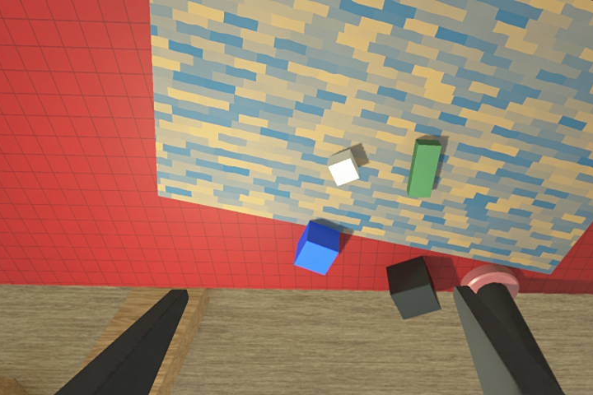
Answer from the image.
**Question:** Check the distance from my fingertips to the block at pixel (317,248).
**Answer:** Approx. 32.2 centimeters

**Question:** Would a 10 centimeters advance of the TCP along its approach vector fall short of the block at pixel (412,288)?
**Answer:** Yes

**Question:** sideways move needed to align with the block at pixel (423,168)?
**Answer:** Right: 11.2 centimeters

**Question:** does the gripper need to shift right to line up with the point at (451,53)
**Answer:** Yes

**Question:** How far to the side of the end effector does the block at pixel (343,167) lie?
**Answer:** Right: 1.1 centimeters

